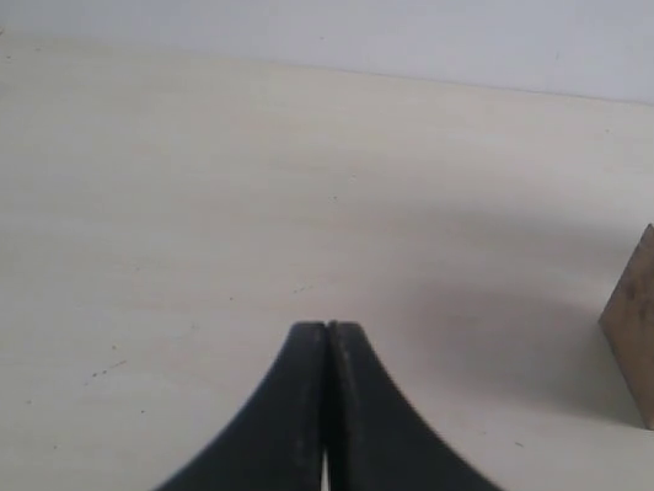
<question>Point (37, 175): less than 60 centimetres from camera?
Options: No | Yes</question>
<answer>Yes</answer>
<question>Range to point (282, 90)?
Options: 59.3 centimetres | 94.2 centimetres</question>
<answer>59.3 centimetres</answer>
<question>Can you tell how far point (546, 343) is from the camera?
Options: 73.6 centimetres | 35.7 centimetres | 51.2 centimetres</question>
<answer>35.7 centimetres</answer>
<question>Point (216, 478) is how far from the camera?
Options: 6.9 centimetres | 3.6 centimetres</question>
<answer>6.9 centimetres</answer>
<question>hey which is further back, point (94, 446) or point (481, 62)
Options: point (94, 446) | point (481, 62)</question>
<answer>point (481, 62)</answer>
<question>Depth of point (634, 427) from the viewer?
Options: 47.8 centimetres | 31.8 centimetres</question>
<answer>31.8 centimetres</answer>
